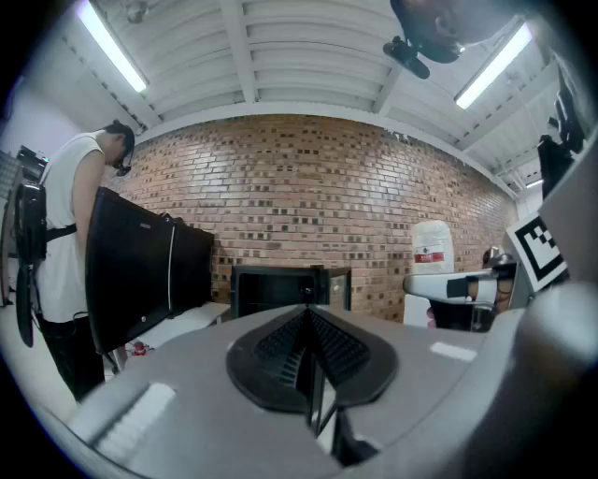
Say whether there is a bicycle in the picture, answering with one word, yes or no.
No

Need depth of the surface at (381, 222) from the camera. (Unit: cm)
around 100.4 cm

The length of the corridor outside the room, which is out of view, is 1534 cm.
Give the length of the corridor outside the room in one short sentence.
The corridor outside the room is 1534 cm long.

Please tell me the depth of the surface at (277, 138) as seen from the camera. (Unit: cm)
around 106.1 cm

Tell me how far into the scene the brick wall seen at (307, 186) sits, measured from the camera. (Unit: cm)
around 101.1 cm

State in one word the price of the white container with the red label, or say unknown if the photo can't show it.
Unknown

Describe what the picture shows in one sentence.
A fisheye view of a room with a brick wall, a person in a white sleeveless top standing on the left beside large black objects, a black gripper in the foreground and bright strip lights on a white ceiling.

